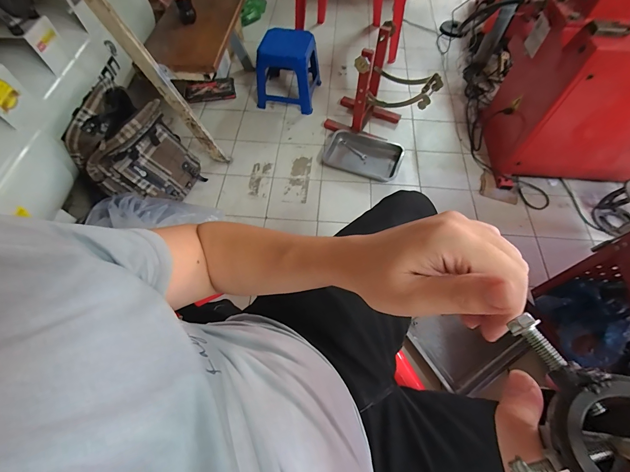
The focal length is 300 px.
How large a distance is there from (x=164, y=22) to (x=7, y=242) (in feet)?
3.81

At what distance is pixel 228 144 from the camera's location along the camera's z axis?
1.31 meters

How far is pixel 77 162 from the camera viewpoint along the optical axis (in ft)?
2.95

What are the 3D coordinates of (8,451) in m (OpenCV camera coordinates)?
(-0.129, 0.091, 0.128)

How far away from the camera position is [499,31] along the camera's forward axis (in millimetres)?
1342

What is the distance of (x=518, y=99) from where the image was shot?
3.472 feet

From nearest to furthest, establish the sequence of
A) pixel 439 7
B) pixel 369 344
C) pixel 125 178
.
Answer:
pixel 369 344
pixel 125 178
pixel 439 7

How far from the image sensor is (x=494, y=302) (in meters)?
0.14

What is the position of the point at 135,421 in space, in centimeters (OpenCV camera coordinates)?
(-9.6, 10.0, 16.2)

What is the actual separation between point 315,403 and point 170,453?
0.16 metres

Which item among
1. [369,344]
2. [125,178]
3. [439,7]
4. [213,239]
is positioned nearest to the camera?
[213,239]

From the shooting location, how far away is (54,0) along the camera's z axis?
0.87 meters

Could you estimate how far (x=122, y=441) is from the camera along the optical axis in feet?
0.51

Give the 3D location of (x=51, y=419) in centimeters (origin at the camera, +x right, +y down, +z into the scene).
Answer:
(-12.4, 8.6, 14.3)

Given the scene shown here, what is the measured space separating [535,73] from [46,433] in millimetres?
1351

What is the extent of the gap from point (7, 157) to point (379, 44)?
3.788 feet

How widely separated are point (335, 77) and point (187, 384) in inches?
62.33

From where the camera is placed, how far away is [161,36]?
103.0 centimetres

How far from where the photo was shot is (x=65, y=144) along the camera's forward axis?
2.810 ft

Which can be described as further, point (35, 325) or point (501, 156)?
point (501, 156)

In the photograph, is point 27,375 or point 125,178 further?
point 125,178

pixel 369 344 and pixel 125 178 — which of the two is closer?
pixel 369 344

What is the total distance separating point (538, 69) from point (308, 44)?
0.82m
